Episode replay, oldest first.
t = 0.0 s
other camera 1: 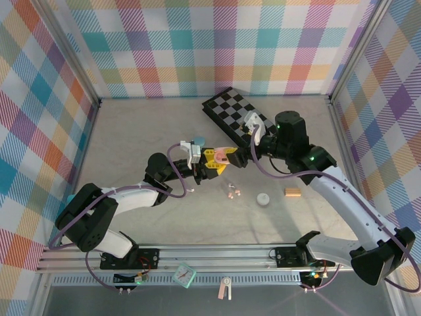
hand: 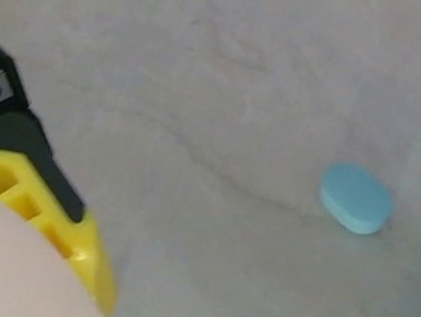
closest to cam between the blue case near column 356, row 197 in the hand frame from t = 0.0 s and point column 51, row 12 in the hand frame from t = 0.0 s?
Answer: The blue case near column 356, row 197 in the hand frame from t = 0.0 s.
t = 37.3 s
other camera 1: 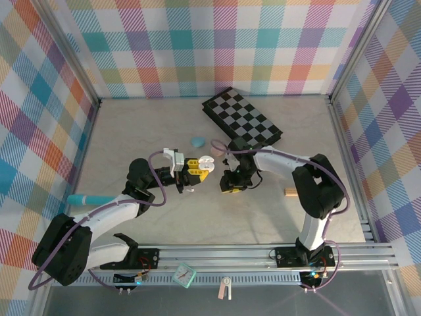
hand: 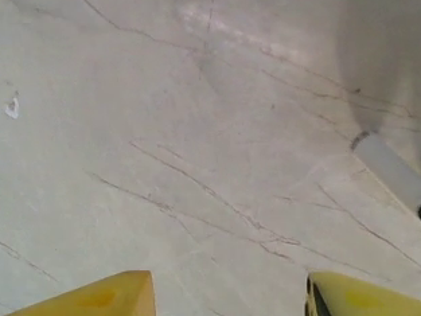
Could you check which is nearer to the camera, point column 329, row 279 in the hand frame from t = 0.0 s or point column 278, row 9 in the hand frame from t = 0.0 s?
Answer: Point column 329, row 279 in the hand frame from t = 0.0 s.
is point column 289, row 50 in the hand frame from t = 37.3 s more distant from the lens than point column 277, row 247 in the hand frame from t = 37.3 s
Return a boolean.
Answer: False
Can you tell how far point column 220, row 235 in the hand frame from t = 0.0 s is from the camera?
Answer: 46.5 cm.
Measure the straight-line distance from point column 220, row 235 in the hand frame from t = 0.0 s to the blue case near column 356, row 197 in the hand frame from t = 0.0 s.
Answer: 10.9 cm.
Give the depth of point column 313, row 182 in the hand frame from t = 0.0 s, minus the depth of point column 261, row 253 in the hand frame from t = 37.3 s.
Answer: 35.7 cm.
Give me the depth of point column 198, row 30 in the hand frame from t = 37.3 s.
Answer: 10.8 cm.
